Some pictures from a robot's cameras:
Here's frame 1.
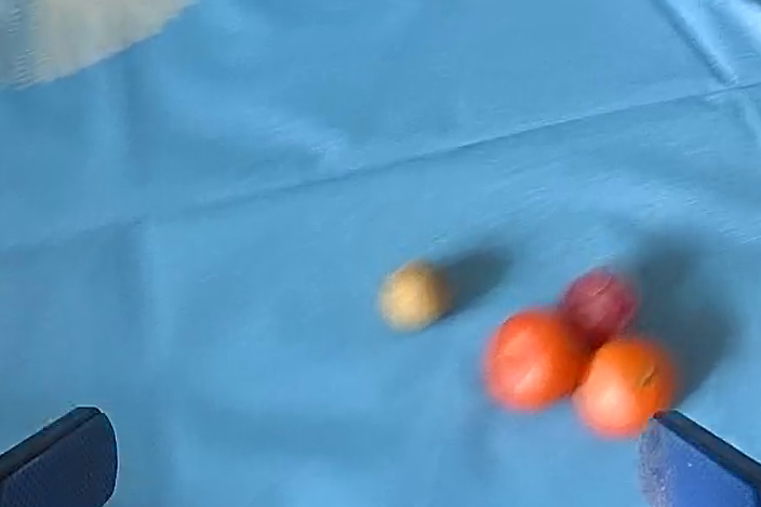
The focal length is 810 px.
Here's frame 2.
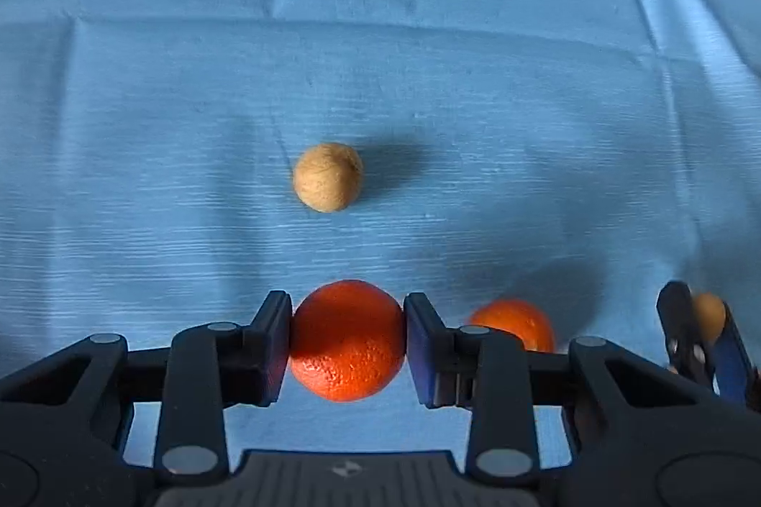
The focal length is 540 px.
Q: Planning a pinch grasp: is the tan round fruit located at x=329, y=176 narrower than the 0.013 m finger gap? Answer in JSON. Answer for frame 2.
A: {"value": false}
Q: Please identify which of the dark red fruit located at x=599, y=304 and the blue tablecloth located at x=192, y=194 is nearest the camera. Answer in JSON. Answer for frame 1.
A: {"value": "dark red fruit"}
